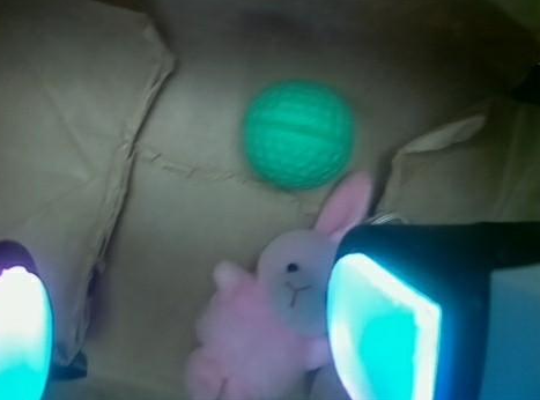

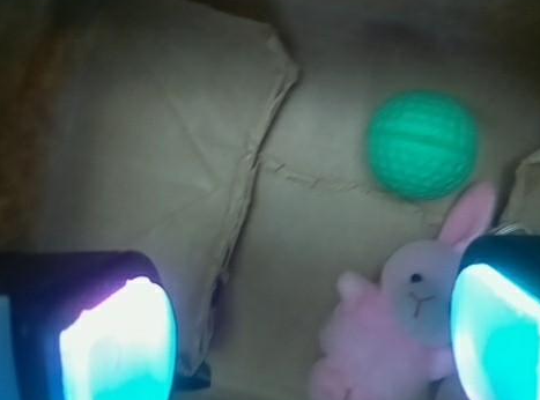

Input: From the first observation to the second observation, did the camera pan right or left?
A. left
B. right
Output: A.
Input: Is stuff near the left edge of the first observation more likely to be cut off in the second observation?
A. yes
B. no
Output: B.
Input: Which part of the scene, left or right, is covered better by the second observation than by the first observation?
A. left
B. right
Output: A.
